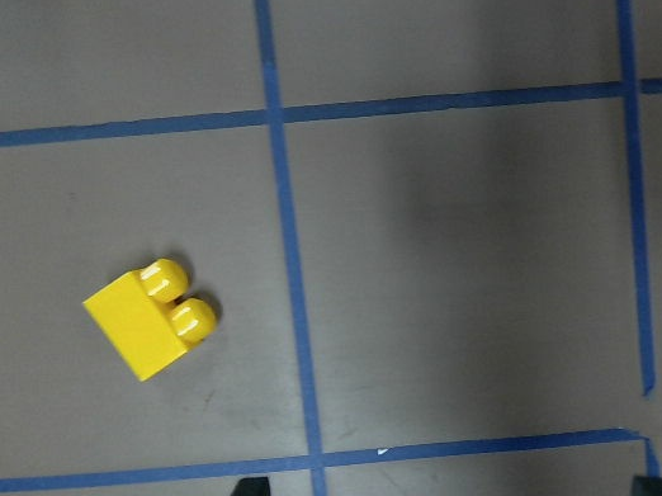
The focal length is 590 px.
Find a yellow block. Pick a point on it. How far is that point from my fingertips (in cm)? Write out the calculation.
Where the fingertips would meet: at (454, 486), depth ≈ 16.0 cm
Yellow block: at (150, 319), depth ≈ 37.7 cm
Forward = object depth − fingertip depth = 37.7 − 16.0 = 21.7 cm
Right of the fingertips ≈ -17.8 cm
Down from the fingertips ≈ -2.9 cm
Distance = √(forward² + right² + down²) = √(21.7² + (-17.8)² + (-2.9)²) = 28.2 cm
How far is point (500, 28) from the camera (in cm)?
39.5
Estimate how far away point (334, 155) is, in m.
0.400
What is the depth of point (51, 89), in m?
0.391
